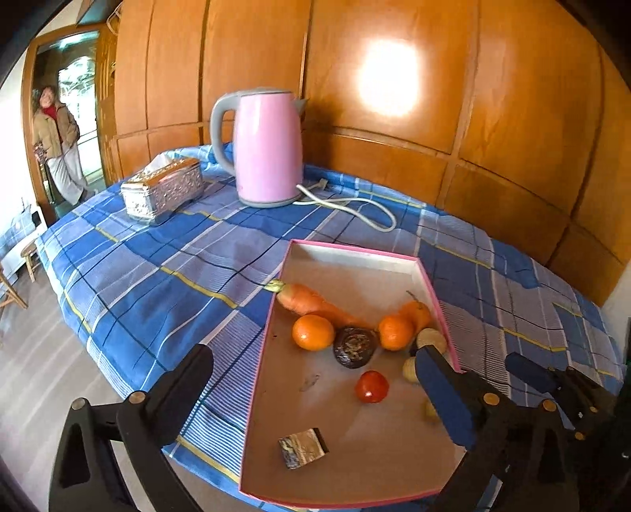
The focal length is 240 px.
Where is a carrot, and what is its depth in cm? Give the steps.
Location: (296, 297)
Edge pixels: (268, 283), (354, 326)
Size in the image = √((354 − 268)² + (326 − 283)²) = 96 px
Real size ≈ 9.9 cm
Distance = focal length × real size / size in the image = 240 × 9.9 / 96 = 24.8 cm
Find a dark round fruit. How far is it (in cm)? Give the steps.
Location: (355, 344)
Edge pixels: (334, 339), (373, 354)
Size in the image = √((373 − 334)² + (354 − 339)²) = 42 px
Real size ≈ 4.0 cm
Distance = focal length × real size / size in the image = 240 × 4.0 / 42 = 22.9 cm
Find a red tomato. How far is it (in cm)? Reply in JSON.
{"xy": [371, 388], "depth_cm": 18.6}
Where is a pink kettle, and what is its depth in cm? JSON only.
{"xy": [266, 137], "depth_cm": 39.3}
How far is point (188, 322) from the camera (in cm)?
24.2
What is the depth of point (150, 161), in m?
0.835
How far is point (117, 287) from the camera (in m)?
0.272
